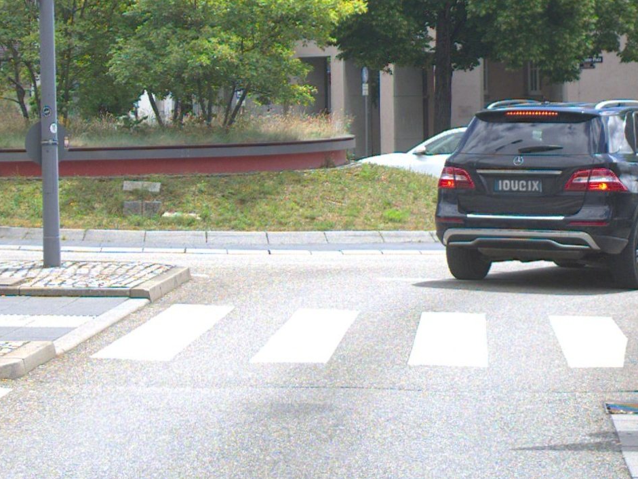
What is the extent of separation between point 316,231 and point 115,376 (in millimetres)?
16224

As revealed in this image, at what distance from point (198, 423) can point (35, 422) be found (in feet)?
2.80

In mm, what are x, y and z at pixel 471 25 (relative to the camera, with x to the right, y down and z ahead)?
(3856, -5364, 58784)

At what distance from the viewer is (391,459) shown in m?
10.8

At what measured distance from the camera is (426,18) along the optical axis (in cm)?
5543

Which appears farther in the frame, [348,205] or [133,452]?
[348,205]

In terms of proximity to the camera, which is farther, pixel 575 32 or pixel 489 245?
pixel 575 32

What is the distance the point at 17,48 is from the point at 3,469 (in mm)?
23473

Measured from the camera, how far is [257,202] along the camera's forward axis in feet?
102

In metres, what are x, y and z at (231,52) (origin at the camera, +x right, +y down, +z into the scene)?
(-1.20, -2.54, 31.72)

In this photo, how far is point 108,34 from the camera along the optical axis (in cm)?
3438

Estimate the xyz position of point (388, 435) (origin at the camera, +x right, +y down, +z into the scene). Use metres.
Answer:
(0.34, 0.95, 11.44)

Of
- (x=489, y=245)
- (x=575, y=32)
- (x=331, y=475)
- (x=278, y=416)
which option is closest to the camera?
(x=331, y=475)

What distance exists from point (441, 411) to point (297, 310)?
20.9 feet

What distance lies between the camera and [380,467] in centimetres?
1047

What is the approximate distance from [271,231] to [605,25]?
28.9m

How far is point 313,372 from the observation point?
1419cm

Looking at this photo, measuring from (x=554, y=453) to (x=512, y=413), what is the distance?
142 cm

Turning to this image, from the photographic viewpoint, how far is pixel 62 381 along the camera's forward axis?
44.2 feet

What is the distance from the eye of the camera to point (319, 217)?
30.7 metres

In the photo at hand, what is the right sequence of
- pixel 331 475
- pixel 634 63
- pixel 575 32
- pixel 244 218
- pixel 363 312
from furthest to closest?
pixel 634 63 > pixel 575 32 > pixel 244 218 > pixel 363 312 > pixel 331 475

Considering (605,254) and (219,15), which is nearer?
(605,254)

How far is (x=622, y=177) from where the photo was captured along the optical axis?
21250 millimetres
